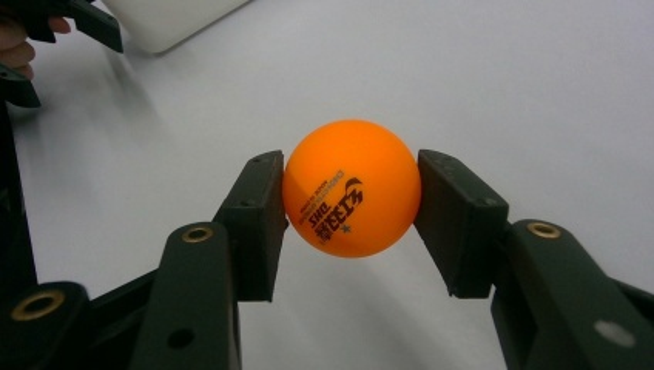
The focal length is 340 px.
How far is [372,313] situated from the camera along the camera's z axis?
0.15 meters

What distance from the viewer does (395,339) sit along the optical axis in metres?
0.14

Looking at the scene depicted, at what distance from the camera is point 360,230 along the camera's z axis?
8.7cm

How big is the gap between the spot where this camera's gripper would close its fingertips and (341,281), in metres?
0.07

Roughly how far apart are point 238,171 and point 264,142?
27mm

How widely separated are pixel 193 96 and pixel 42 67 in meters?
0.24

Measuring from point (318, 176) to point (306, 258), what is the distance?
0.317 ft

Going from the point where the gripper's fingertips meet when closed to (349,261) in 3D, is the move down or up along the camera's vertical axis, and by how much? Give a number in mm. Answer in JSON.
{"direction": "down", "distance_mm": 32}

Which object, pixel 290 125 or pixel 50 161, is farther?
pixel 50 161

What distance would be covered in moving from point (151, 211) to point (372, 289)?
0.15 meters

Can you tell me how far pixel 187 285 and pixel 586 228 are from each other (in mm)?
171

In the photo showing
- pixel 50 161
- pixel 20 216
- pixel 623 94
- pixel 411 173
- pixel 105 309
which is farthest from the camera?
pixel 50 161

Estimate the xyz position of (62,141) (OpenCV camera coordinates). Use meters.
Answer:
(-0.227, -0.038, 0.286)

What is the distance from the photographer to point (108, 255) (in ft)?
0.68

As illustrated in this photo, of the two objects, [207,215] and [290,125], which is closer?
[207,215]

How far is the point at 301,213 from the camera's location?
0.300 feet

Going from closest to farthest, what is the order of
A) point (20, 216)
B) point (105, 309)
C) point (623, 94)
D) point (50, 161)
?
point (105, 309)
point (623, 94)
point (20, 216)
point (50, 161)

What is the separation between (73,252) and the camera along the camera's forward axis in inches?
8.44

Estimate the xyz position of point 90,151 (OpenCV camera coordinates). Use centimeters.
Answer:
(-19.1, -2.7, 26.9)

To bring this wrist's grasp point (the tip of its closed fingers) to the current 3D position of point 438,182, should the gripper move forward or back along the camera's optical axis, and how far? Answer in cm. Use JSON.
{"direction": "back", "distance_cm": 2.3}

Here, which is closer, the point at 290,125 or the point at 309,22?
the point at 290,125

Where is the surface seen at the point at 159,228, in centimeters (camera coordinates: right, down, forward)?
(-10.4, 2.8, 20.9)

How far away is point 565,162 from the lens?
17.2cm

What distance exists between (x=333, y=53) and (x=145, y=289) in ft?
0.79

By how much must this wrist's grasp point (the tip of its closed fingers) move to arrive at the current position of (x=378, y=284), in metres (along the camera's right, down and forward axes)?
(0.016, 0.041, 0.047)

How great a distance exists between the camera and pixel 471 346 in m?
0.14

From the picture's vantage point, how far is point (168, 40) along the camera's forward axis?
0.32m
